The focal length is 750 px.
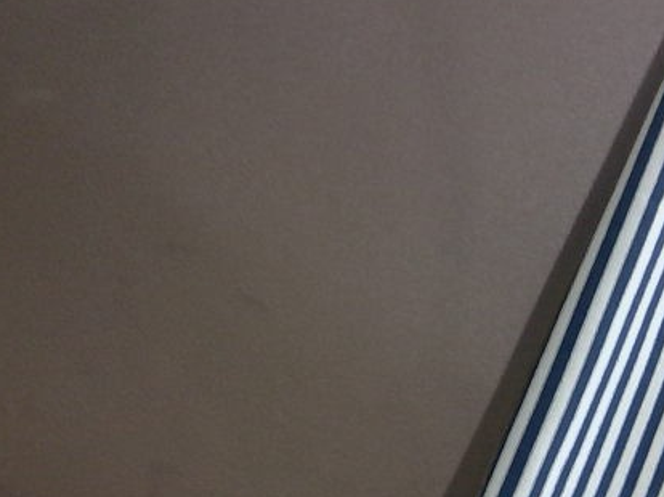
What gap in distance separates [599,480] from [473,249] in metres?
0.061

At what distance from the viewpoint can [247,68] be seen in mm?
170

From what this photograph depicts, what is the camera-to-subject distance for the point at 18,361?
0.159 m

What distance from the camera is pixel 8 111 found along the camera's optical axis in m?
0.165

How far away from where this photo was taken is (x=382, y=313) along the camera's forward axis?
6.51 inches

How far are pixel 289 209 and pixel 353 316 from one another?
0.028 m

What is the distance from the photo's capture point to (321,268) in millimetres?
166

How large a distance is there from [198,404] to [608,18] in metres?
0.131

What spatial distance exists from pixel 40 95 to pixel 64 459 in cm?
7.7

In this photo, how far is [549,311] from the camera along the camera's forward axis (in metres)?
0.169

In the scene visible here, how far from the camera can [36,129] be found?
6.48 inches

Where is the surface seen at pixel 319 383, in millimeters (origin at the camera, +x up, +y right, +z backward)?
(-30, -3, -163)

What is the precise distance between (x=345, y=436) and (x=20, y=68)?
10.5 centimetres

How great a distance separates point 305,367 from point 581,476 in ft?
0.223

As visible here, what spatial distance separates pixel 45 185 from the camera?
16.3cm

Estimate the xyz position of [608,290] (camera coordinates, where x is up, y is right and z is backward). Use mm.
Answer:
(-10, 65, -170)

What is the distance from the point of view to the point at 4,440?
15.7 cm

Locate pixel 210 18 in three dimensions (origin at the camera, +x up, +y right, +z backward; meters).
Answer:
(0.050, -0.026, -0.170)
